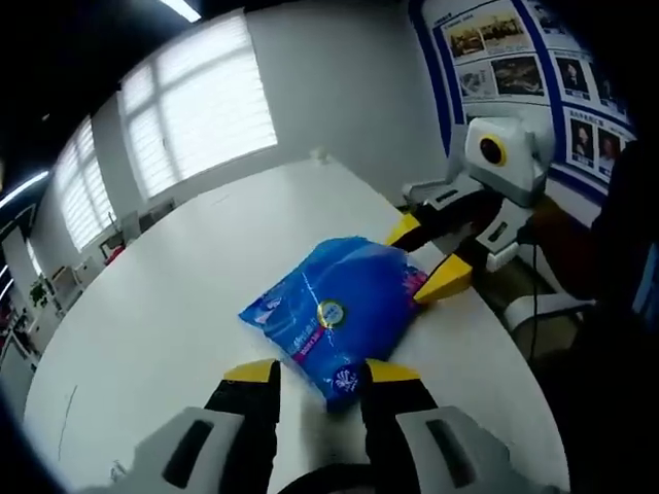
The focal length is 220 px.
the spot at (x=440, y=114) z-depth ... 148 cm.
the spot at (x=169, y=278)–the spot at (x=393, y=168) distance ... 204 cm.
more distant of the spot at (x=169, y=278) / the spot at (x=393, y=168) ... The spot at (x=393, y=168).
